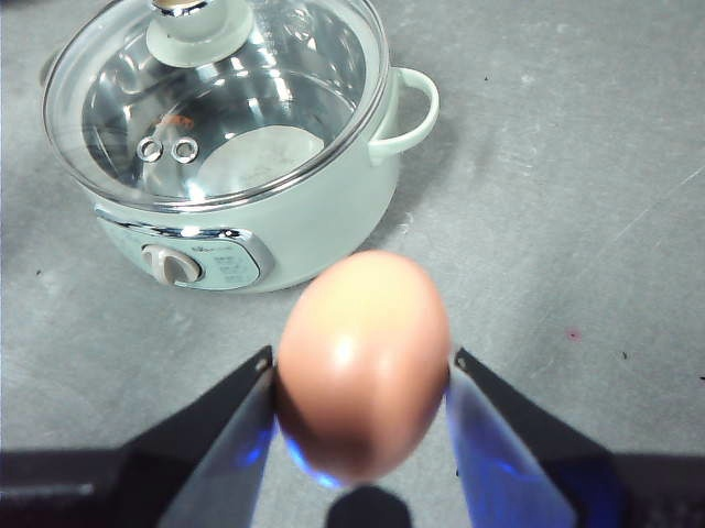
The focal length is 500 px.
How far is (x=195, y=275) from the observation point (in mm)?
338

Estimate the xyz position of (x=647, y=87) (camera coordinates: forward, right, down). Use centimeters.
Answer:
(48.0, 27.5, -16.9)

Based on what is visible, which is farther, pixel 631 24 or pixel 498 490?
pixel 631 24

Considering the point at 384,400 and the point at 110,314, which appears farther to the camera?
the point at 110,314

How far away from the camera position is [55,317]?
42.1 centimetres

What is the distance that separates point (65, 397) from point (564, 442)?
1.339 feet

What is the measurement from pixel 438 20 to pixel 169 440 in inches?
22.47

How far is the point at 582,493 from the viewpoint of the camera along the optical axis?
6.6cm

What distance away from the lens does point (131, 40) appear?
0.392m

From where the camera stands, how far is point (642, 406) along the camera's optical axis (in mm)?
348

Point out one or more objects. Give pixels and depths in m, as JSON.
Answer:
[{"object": "reddish-brown egg", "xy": [364, 362], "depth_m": 0.104}, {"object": "pot", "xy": [237, 143], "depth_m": 0.465}]

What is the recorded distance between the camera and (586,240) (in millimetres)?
411

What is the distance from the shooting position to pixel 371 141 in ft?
1.065

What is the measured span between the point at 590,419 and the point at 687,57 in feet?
1.256

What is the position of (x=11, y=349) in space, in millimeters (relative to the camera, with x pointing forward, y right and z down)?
(410, -288, 72)

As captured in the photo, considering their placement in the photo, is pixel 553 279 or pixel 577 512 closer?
pixel 577 512

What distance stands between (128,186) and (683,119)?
1.553 feet

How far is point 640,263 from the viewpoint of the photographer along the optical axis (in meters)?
0.397
